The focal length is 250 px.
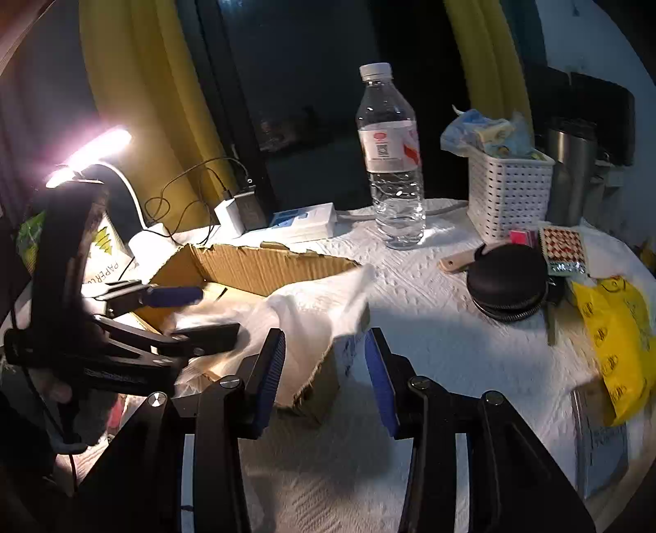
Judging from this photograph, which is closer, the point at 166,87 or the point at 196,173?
the point at 166,87

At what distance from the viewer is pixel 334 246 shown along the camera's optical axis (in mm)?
349

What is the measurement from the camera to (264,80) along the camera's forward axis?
1.900ft

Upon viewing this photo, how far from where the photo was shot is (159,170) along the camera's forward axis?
1.583ft

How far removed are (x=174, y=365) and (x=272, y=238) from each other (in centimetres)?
29.6

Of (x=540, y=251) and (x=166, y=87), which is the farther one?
(x=166, y=87)

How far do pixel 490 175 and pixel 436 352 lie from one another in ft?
0.669

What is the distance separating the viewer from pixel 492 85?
0.487 meters

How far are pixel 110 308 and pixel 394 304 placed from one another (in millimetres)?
256

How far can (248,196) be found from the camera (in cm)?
35.7

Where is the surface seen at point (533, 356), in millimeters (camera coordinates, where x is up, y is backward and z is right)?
(-76, -152, 179)

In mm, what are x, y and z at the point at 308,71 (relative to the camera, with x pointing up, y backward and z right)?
(575, -575, -49)

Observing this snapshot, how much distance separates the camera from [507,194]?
22.8cm

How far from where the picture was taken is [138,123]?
0.395 m

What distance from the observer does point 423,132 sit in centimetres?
69.6

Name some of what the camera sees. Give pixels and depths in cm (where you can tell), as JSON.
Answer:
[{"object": "water bottle", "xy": [392, 164]}, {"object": "basket", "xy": [509, 197], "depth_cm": 22.9}, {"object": "desk", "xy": [431, 328], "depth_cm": 21.1}, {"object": "round case", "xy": [509, 283], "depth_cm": 17.3}]

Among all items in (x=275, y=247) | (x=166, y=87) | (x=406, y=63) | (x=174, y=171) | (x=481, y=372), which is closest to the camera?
(x=481, y=372)

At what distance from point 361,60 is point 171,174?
62.5 centimetres
